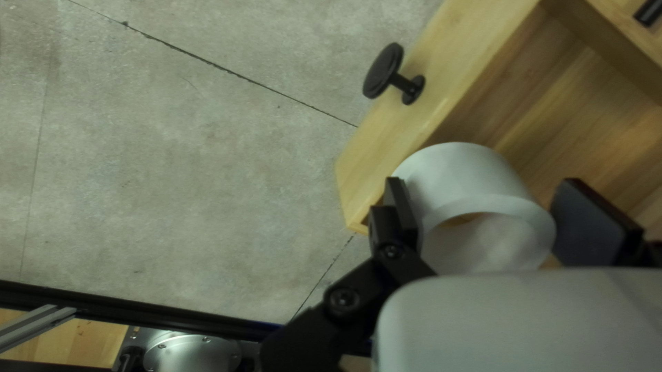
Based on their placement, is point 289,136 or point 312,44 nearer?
point 312,44

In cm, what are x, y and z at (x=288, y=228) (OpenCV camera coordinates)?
(-4.7, 4.6, 40.1)

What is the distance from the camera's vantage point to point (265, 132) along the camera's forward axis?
0.326 meters

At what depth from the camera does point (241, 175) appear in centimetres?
35.0

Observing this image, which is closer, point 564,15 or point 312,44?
point 564,15

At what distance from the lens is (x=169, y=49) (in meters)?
0.272

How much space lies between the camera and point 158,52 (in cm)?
27.2

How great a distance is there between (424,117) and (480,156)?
3.8 cm

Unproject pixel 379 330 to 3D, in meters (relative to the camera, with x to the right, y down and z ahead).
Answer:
(0.010, 0.029, 0.075)

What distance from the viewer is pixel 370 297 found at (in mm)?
102

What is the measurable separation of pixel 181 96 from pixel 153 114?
2.9cm

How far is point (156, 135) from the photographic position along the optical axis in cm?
31.2

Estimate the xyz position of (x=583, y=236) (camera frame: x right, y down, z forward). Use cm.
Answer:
(9.2, 1.8, 13.5)

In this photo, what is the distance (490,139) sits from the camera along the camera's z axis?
25.9cm

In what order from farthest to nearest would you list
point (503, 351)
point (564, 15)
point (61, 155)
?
point (61, 155) → point (564, 15) → point (503, 351)

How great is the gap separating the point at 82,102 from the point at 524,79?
0.320 meters

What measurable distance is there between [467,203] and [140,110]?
0.884 feet

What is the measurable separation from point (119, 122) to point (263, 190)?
0.136 meters

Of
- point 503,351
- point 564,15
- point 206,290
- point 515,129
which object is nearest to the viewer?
point 503,351

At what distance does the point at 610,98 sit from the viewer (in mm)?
249

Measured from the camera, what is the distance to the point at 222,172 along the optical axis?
1.131ft

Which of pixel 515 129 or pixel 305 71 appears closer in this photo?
pixel 515 129

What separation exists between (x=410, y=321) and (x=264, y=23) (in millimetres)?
257
